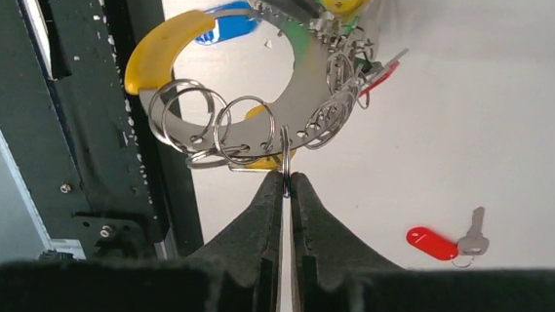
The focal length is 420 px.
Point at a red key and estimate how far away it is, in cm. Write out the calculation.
Position in the image: (420, 237)
Edges: (409, 232), (457, 256)
Size in pixels = sqrt((457 - 409)**2 + (256 - 232)**2) = 54 px
Real size ~ 4.8 cm
Distance from the camera = focal length * real size / size in pixels = 420 * 4.8 / 54 = 37.3 cm
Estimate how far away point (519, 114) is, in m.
0.287
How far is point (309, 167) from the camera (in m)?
0.334
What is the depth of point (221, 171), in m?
0.347
